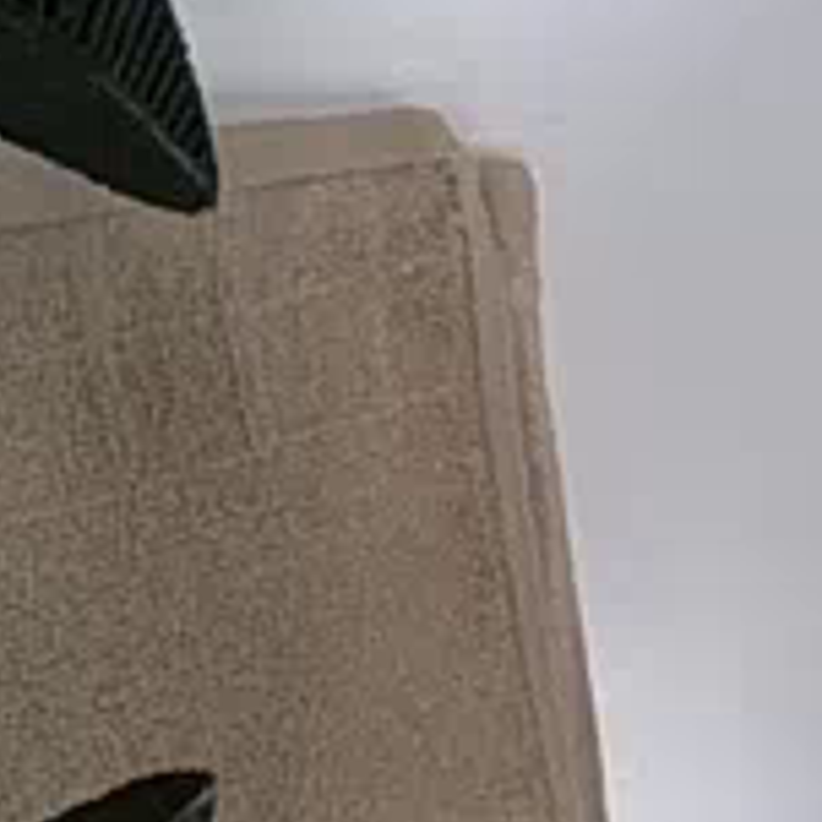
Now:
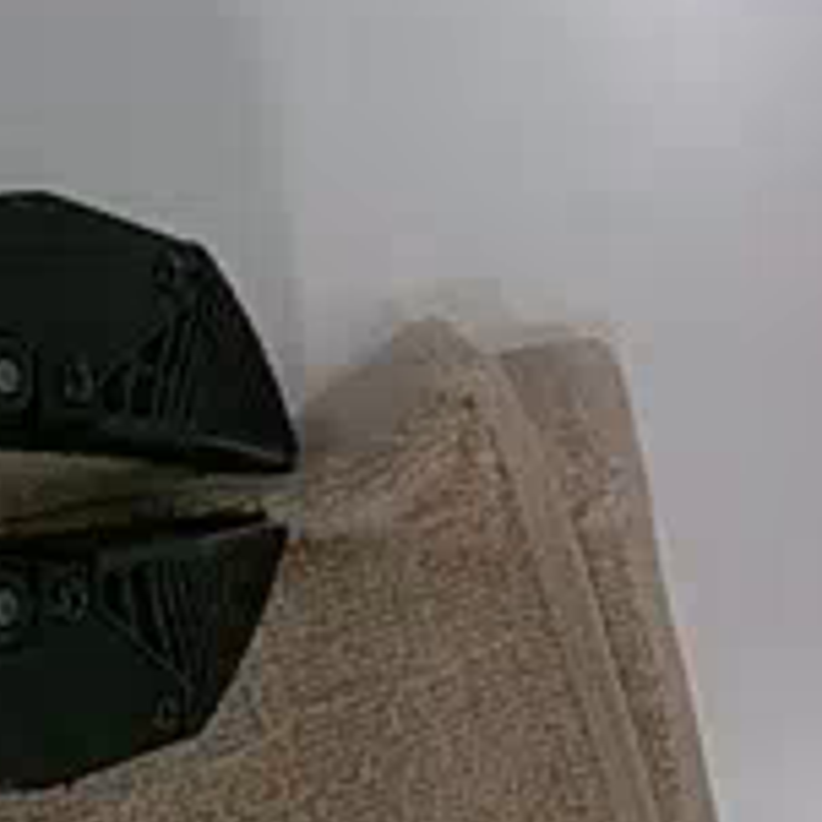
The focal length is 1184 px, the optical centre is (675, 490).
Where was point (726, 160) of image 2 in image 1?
[391, 48]
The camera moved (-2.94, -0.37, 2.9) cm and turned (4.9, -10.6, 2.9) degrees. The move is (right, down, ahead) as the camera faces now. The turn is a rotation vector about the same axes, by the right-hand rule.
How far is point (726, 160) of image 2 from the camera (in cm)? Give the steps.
In image 1: (391, 48)
Lens distortion: small
Without the rotation = (391, 48) rotated by (-4.9, 10.6, -2.9) degrees = (602, 179)
Disparity in x = 602 - 726 = -124 px
Pixels from centre = 602 - 675 = -73 px
Depth = (focal length * move right - pixels from centre * move ahead) / disparity = (1184 * (-2.94) - (-73) * 2.9) / (-124) = (-3480.96 - (-211.7)) / (-124) = -3269.26 / (-124) = 26.4 cm
